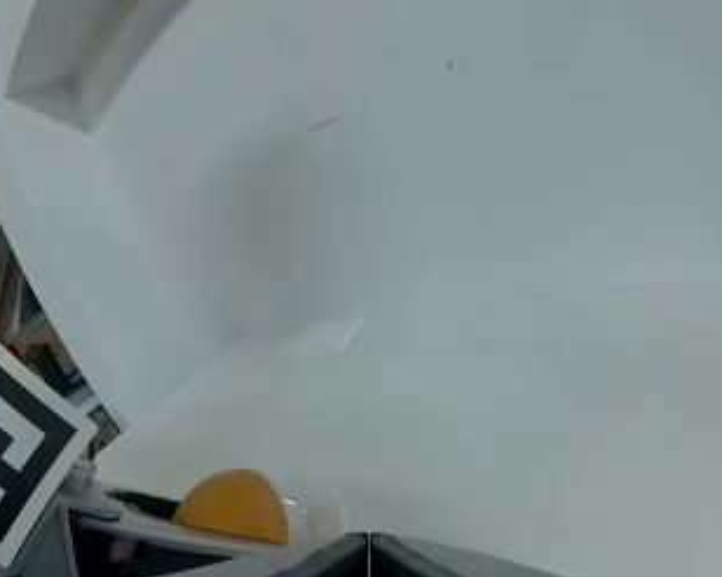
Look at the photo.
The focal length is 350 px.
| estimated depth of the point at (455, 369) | 33.2 centimetres |
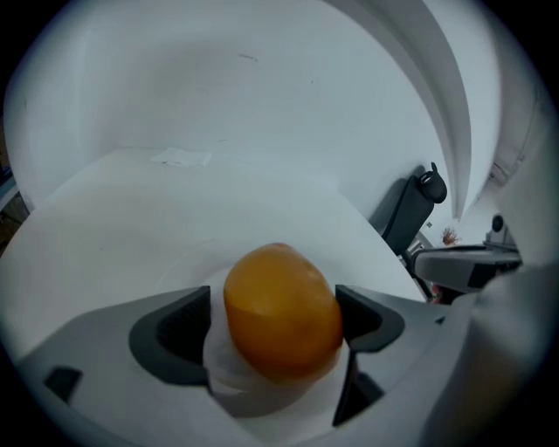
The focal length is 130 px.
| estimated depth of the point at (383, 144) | 40.7 centimetres |
